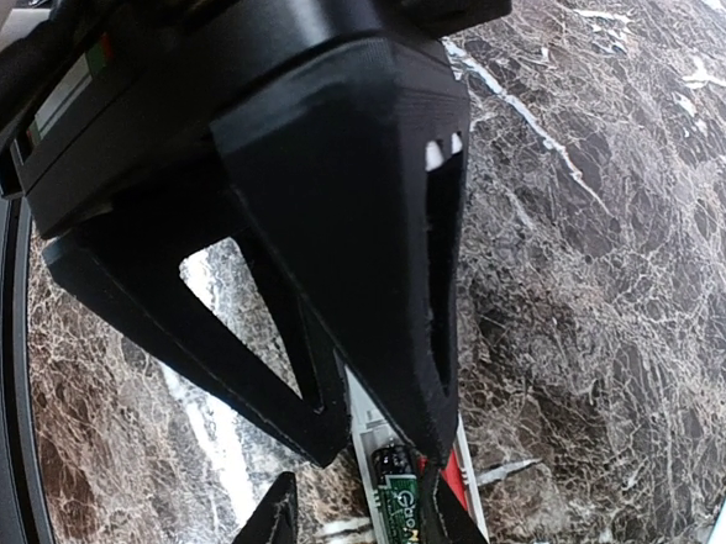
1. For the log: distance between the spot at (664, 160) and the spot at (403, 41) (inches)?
About 6.9 in.
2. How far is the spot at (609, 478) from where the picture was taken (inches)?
Approximately 4.5 in.
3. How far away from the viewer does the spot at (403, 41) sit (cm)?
The depth is 4.1 cm.
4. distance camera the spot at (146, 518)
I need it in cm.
Looks like 11.6 cm.
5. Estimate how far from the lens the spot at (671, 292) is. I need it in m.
It's about 0.134 m away.
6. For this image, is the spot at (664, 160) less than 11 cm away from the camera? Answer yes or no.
no
